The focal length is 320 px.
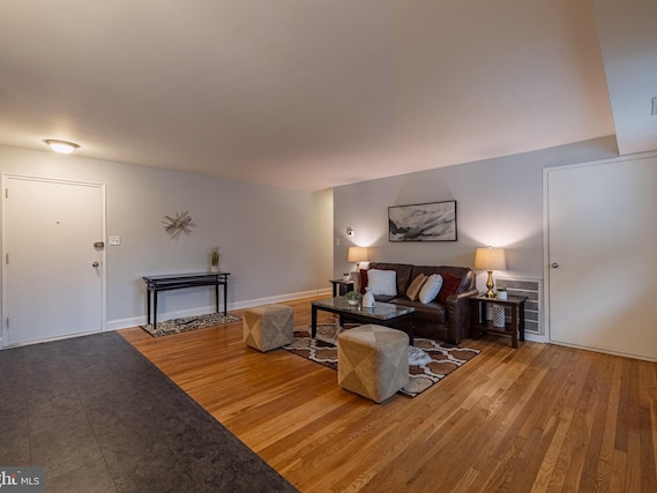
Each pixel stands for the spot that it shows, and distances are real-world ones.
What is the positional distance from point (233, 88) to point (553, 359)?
3.90 metres

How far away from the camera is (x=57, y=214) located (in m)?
4.11

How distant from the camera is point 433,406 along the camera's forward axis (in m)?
2.35

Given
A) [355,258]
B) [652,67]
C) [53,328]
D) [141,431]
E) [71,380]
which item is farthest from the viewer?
[355,258]

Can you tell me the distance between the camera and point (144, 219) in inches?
188

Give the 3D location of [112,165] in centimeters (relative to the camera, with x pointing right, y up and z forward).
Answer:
(-298, 112, 451)

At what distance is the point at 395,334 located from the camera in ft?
8.75

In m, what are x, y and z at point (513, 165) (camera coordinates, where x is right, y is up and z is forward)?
(2.33, 1.02, 4.03)

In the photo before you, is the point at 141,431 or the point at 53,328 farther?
the point at 53,328

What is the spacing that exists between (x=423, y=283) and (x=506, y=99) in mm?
2404

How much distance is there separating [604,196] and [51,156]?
6458mm

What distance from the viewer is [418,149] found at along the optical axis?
386 centimetres

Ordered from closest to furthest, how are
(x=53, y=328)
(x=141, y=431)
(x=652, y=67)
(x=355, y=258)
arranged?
(x=652, y=67) → (x=141, y=431) → (x=53, y=328) → (x=355, y=258)

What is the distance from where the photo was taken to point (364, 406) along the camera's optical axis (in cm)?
236

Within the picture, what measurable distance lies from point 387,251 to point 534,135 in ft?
8.81

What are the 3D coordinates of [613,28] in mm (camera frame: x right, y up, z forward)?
(1317, 1007, 1467)

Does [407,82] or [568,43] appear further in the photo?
[407,82]

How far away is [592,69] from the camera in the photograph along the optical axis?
6.84 feet

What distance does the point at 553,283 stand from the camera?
3.73 metres

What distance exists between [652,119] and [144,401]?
4450mm

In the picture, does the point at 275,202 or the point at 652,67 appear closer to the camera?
the point at 652,67

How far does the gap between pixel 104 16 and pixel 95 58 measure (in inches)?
19.0

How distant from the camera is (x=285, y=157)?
4.28 m
